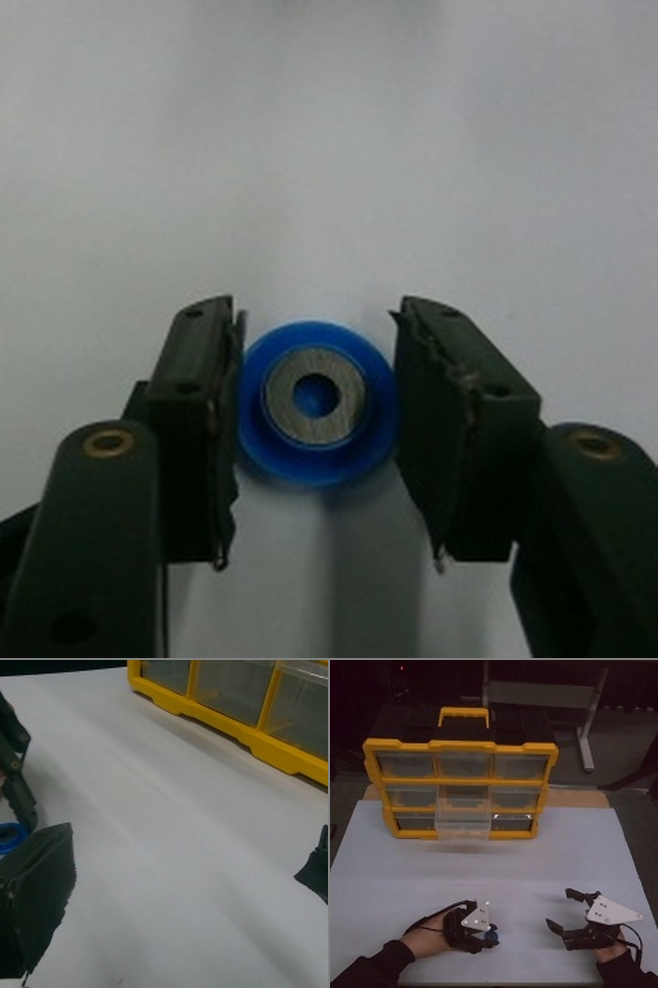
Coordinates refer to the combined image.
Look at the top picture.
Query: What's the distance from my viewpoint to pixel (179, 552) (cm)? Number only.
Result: 7.4
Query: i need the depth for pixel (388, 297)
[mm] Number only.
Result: 122
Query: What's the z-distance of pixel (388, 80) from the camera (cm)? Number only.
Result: 14.7
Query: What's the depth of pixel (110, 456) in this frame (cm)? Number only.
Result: 6.2
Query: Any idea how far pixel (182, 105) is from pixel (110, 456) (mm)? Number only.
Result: 101
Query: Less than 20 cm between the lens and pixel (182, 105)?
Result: yes
